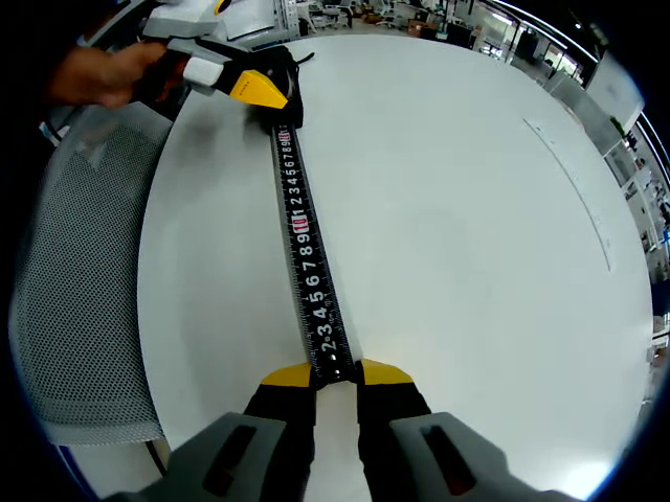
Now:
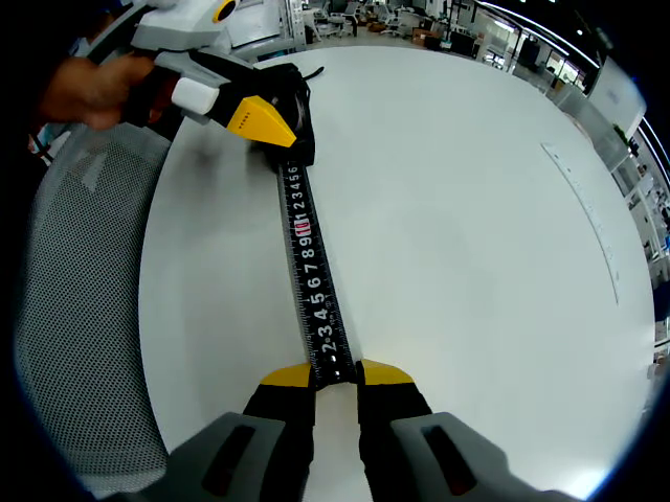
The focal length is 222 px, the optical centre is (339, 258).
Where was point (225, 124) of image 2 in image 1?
[228, 92]
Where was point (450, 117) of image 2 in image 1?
[430, 93]
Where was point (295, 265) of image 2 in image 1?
[280, 199]
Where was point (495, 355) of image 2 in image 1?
[476, 292]
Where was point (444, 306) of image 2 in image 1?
[419, 240]
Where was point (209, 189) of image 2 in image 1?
[209, 154]
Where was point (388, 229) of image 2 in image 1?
[365, 176]
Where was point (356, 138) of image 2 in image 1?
[340, 109]
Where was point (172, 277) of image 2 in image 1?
[171, 227]
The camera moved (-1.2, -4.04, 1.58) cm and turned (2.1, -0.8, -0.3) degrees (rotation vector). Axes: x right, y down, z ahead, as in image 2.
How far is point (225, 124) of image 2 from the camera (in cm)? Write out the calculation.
Match in image 1: (228, 92)
Lens distortion: too large to triangulate
Depth by eye ≈ 11.8 cm
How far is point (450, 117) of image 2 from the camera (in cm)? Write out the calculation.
Match in image 1: (430, 93)
Lens distortion: too large to triangulate
Depth by eye ≈ 22.1 cm
